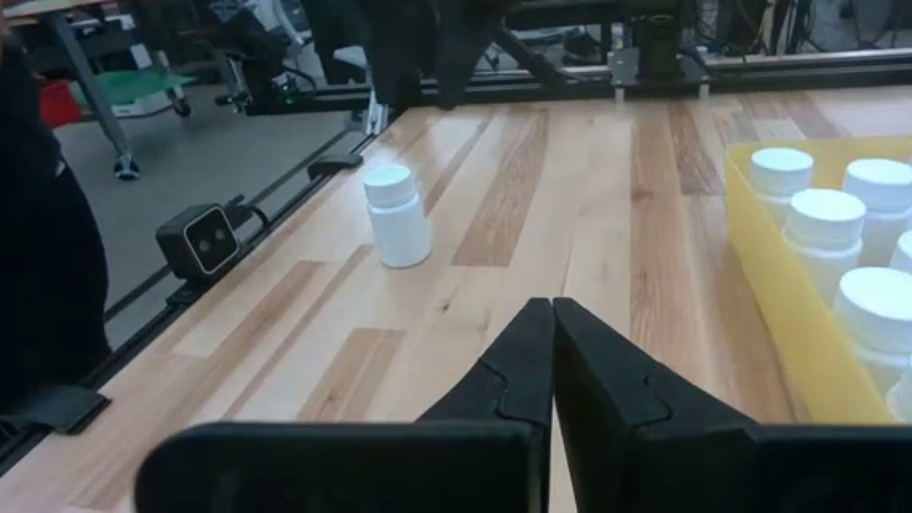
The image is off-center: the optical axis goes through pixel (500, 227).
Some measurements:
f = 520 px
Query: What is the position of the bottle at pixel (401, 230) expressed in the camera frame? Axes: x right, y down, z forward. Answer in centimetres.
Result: [-7.7, 0.2, 38.5]
